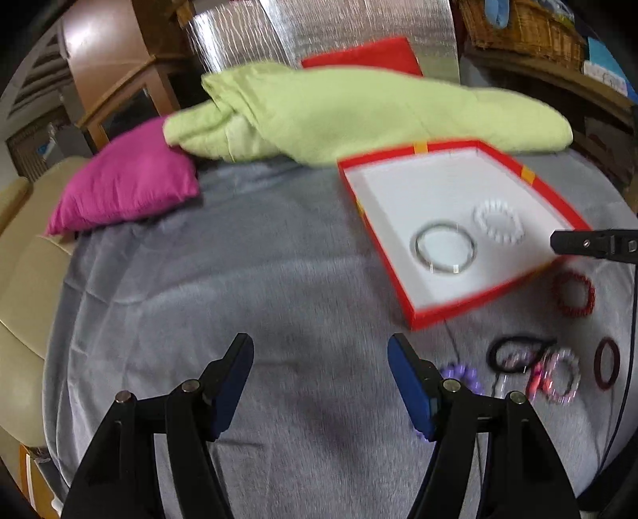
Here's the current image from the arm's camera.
Camera distance of the point at (x=257, y=363)? In inches, please. Roughly is fine. Number only. 8
Is it the point at (x=182, y=351) or the point at (x=343, y=71) that's closer to the camera? point at (x=182, y=351)
How far from the camera would you say the point at (x=286, y=204) is? In inches, please. Roughly is fine. Number only. 13
What distance is the point at (x=109, y=304) from the camera at? In inches, please. Roughly is fine. Number only. 13
What's nearer the camera in this picture, the point at (x=304, y=472) or the point at (x=168, y=98)? point at (x=304, y=472)
